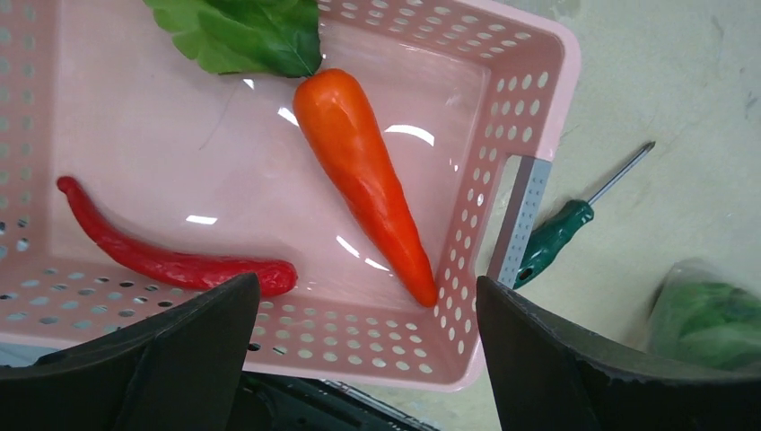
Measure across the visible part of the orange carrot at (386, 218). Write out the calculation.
Real size ~ 17.3 cm
Endpoints: (315, 76), (430, 306)
Size in pixels = sqrt((430 - 315)**2 + (306 - 76)**2) = 257 px
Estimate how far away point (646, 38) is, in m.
0.282
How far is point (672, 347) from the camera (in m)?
0.315
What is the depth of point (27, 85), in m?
0.214
